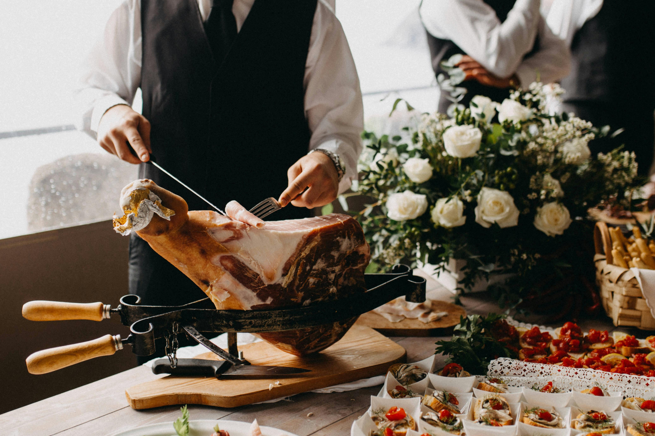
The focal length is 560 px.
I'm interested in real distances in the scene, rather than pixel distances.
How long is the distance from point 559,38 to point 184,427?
2484 millimetres

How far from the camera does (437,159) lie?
1.76 metres

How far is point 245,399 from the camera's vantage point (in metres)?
1.18

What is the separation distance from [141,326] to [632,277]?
1201 mm

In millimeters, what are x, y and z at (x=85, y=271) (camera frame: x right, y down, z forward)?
(-888, 197, 2102)

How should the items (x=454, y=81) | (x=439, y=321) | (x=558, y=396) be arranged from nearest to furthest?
(x=558, y=396) < (x=439, y=321) < (x=454, y=81)

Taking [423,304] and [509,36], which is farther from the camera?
[509,36]

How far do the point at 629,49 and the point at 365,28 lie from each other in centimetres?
148

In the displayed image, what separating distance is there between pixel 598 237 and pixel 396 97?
1.60 m

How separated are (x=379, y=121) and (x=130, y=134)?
1923 mm

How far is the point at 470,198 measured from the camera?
64.5 inches

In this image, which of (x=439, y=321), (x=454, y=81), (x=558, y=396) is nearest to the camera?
(x=558, y=396)

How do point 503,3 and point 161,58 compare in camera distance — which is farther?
point 503,3

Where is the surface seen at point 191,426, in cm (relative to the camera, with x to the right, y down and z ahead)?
(-26, 39, 108)

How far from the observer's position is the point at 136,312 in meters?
1.17

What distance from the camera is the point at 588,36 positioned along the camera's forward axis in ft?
9.87

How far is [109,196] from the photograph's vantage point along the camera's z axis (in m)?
2.26

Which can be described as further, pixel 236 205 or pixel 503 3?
pixel 503 3

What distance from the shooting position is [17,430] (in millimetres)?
1109

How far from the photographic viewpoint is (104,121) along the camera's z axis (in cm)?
148

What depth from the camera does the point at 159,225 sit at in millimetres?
1110

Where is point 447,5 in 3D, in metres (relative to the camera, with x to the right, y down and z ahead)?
(0.51, -0.91, 2.36)

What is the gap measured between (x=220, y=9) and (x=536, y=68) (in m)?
1.64
